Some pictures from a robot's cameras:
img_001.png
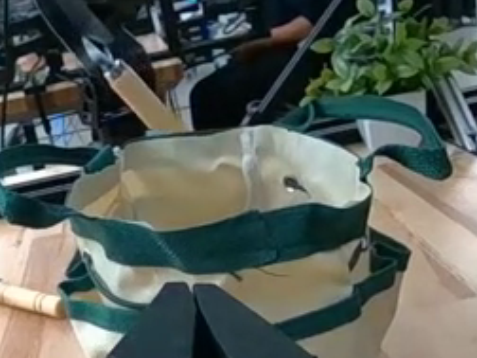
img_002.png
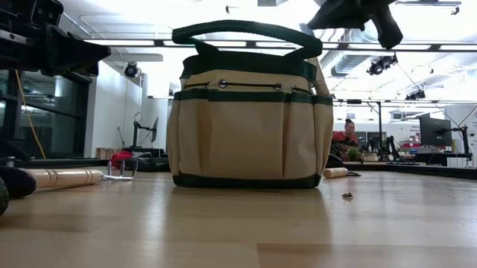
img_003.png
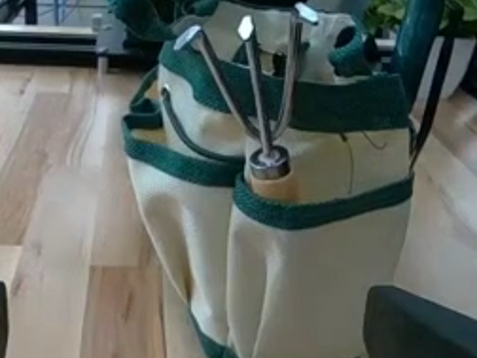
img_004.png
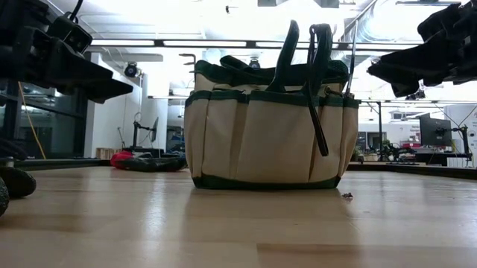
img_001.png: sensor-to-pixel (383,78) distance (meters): 0.71
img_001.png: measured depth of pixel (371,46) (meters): 0.72
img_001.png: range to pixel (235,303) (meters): 0.09
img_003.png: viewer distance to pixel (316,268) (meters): 0.27
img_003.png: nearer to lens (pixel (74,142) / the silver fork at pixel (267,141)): silver fork at pixel (267,141)
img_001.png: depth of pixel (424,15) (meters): 0.77
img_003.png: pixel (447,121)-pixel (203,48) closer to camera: pixel (203,48)
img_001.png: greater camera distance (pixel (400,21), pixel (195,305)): pixel (400,21)
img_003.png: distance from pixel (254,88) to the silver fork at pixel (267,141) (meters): 0.02
